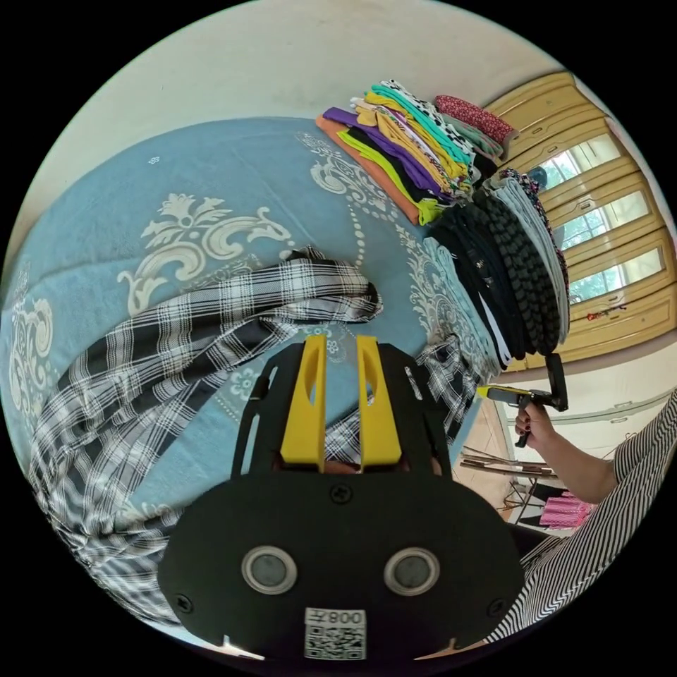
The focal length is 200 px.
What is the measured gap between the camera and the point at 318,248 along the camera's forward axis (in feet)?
0.982

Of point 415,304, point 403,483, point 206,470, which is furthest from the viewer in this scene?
point 415,304

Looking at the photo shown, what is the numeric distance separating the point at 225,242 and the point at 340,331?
0.213 m

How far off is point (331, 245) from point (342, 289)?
11.6cm

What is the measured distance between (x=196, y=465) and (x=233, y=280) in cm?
22.3

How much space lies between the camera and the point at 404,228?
43.4 cm

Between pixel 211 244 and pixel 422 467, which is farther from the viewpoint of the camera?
pixel 211 244

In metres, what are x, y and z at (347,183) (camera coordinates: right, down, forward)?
(0.012, -0.384, 0.378)

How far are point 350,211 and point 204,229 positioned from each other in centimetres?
28.0

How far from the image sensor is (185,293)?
19.3 centimetres

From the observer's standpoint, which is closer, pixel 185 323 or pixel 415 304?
pixel 185 323

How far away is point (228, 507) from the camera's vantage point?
40 millimetres

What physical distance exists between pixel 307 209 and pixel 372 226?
14.6 cm

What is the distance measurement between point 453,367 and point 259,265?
16.05 inches

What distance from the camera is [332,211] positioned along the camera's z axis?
1.093ft

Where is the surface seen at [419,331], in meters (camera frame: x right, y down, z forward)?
(0.154, -0.026, 0.374)

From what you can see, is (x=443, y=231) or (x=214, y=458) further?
(x=443, y=231)

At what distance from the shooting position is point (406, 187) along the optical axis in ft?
1.280

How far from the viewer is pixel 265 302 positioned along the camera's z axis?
22.4 cm

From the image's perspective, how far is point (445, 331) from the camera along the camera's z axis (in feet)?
1.372

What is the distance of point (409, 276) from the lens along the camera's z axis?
394mm

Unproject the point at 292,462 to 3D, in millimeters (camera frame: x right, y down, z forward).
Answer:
(-18, 41, 61)

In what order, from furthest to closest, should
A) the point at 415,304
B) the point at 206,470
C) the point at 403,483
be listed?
the point at 415,304, the point at 206,470, the point at 403,483
